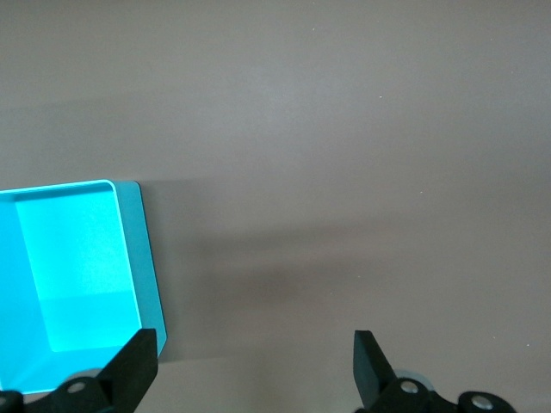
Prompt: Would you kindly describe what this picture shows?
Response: The picture shows a plain grey surface with an empty bright blue open container at the left and parts of a black gripper along the bottom edge.

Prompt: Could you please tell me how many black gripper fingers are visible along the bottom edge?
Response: There are two black gripper fingers visible.

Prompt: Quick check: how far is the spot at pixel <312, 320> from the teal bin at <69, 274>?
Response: Around 0.453 m, point to point.

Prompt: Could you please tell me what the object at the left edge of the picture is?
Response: It is an open, bright blue box-like container.

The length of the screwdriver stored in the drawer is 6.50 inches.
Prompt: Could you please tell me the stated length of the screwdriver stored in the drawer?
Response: The stated length of the screwdriver is 6.50 inches.

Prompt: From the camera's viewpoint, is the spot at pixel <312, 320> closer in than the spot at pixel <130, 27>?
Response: No.

